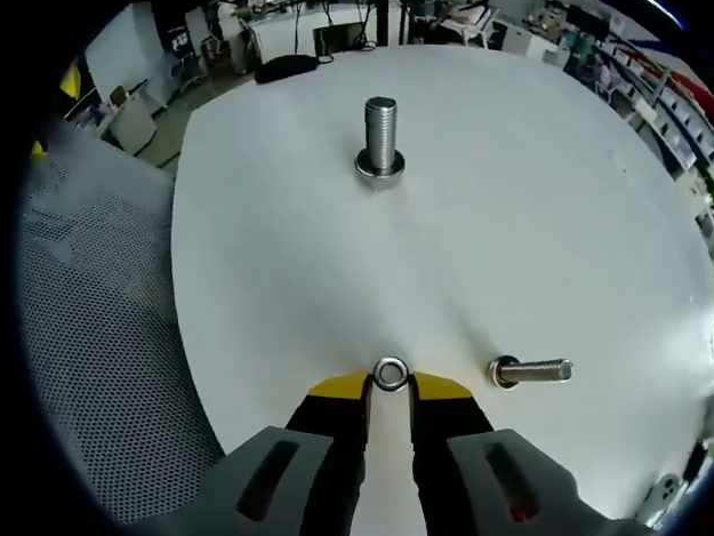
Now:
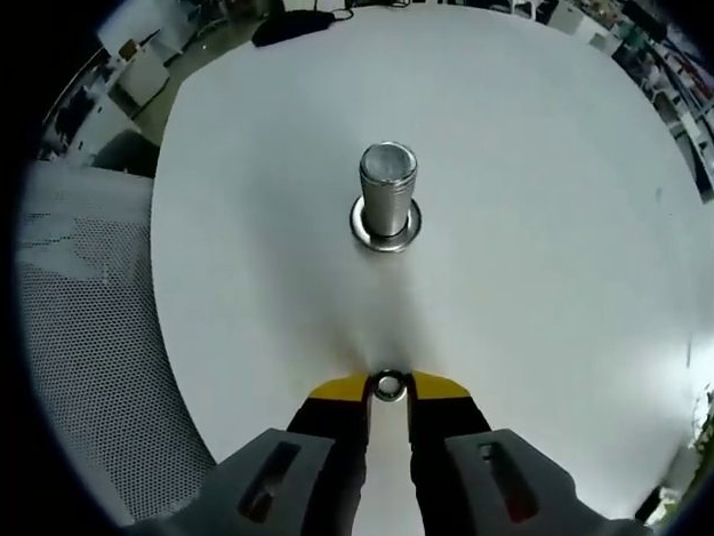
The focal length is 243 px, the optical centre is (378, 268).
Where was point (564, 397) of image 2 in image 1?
[569, 300]
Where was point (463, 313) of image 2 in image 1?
[451, 226]
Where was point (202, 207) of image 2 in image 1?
[229, 182]
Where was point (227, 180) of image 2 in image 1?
[252, 162]
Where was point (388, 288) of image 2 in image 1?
[389, 212]
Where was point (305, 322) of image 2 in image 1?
[323, 243]
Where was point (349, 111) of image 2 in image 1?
[345, 116]
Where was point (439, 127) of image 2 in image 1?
[411, 121]
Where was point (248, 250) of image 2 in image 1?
[272, 202]
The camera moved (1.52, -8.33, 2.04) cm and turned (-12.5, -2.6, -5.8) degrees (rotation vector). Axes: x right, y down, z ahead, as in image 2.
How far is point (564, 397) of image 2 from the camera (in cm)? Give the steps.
Same point in image 1: (569, 300)
Lens distortion: too large to triangulate
Depth ≈ 11.6 cm
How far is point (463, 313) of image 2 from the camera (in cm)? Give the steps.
Same point in image 1: (451, 226)
Lens distortion: small
With the camera's turn undone = (451, 226) rotated by (12.5, 2.6, 5.8) degrees = (475, 176)
Shift in y = 176 - 313 = -137 px
Pixels from centre = 176 - 268 = -92 px
Depth = (focal length · move down - pixels from centre · move ahead) / shift = (243 · (-8.33) - (-92) · 2.04) / (-137) = (-2024.19 - (-187.68)) / (-137) = -1836.51 / (-137) = 13.4 cm
